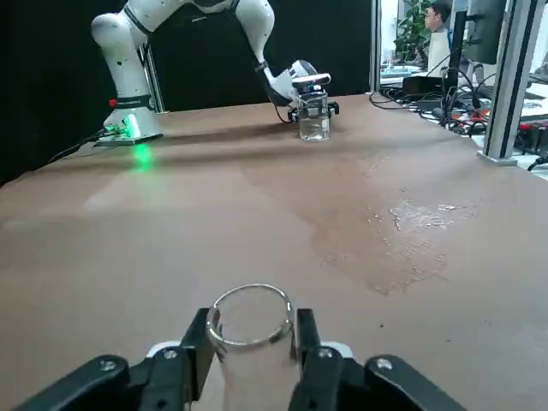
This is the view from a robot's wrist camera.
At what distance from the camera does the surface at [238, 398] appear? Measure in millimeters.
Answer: The surface at [238, 398] sits about 143 millimeters away.
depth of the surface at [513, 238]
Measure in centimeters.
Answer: That's 41.8 centimeters.
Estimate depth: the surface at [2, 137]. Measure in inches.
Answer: Roughly 33.7 inches from the viewpoint.
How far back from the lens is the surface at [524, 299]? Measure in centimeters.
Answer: About 32.3 centimeters.
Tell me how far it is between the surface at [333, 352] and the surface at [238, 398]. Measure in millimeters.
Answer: Best guess: 62 millimeters.
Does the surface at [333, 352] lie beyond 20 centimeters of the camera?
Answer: nope
